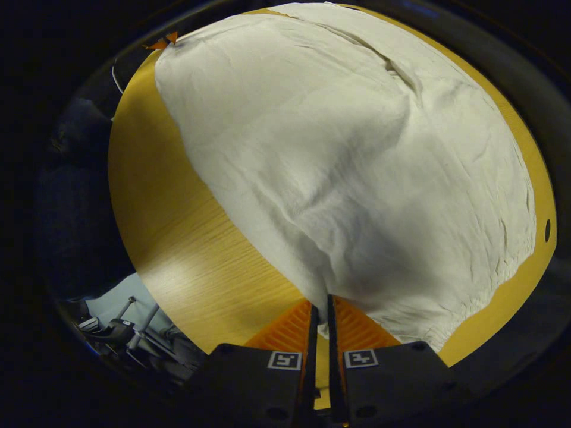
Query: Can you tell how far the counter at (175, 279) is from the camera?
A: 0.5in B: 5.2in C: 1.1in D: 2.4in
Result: B
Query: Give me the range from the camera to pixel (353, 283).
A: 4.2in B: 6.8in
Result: A
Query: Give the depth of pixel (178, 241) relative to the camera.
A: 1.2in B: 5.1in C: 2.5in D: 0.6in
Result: B
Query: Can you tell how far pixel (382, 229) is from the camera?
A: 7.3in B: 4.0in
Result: B
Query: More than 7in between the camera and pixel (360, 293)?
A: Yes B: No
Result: B
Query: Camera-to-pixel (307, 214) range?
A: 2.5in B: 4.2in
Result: B
